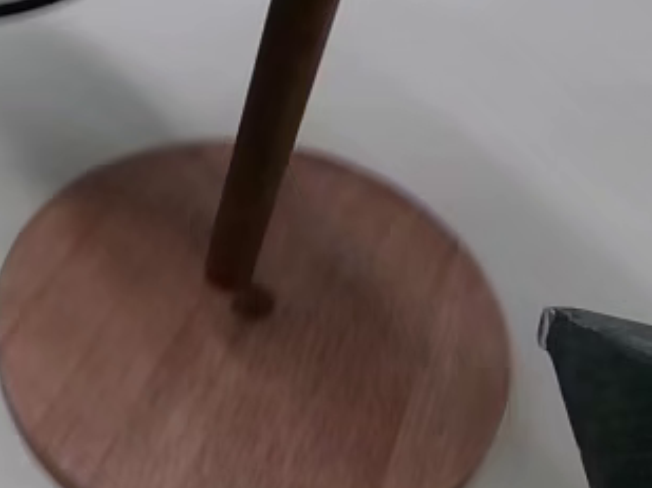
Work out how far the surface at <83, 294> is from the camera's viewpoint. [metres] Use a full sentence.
In this image, the depth of the surface at <83, 294> is roughly 0.220 metres.

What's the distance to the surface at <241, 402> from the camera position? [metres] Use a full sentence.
Seen from the camera, the surface at <241, 402> lies at a depth of 0.206 metres.

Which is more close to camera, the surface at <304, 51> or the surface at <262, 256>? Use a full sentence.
The surface at <304, 51> and the surface at <262, 256> differ in depth, and the closer of them is the surface at <304, 51>.

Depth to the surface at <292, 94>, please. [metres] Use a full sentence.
Along the camera's viewing axis, the surface at <292, 94> is 0.171 metres out.

